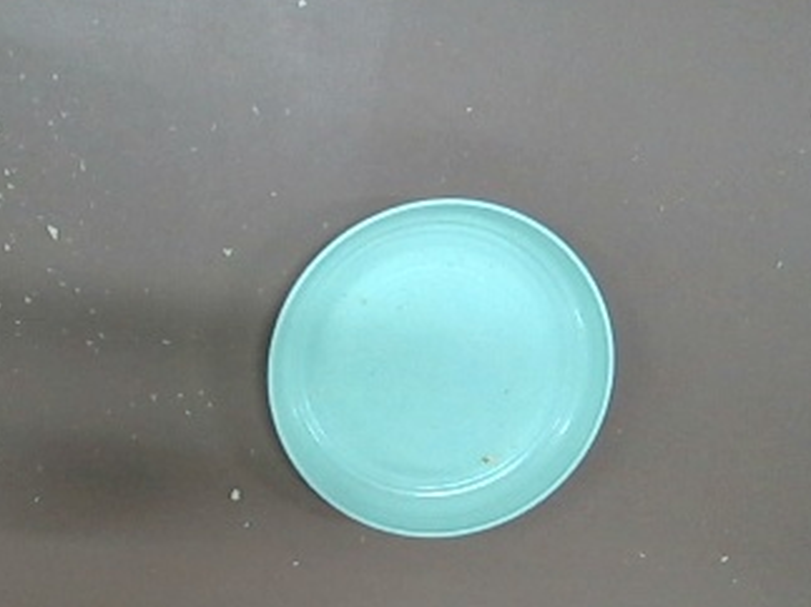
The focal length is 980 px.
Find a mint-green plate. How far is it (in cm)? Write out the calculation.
Location: (443, 342)
Endpoints: (269, 367), (611, 367)
Apparent size = 611 − 269 = 342 px
Actual size ≈ 19.7 cm
Distance from the camera = focal length × actual size ÷ apparent size = 980 × 19.7 ÷ 342 = 56.5 cm
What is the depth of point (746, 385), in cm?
58.7
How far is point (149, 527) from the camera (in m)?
0.58
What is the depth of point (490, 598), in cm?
60.8
